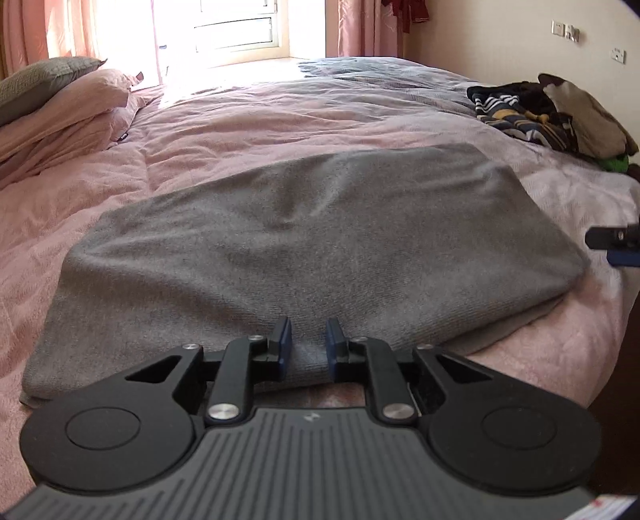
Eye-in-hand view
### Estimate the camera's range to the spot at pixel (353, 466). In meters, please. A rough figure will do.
0.05 m

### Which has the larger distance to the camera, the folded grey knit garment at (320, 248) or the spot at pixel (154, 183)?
the spot at pixel (154, 183)

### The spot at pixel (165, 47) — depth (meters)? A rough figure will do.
1.61 m

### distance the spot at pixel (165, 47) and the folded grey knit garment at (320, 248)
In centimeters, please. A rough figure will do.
236 cm

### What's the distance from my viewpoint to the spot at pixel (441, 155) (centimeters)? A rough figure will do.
30 cm

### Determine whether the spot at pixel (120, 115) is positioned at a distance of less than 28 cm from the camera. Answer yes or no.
no

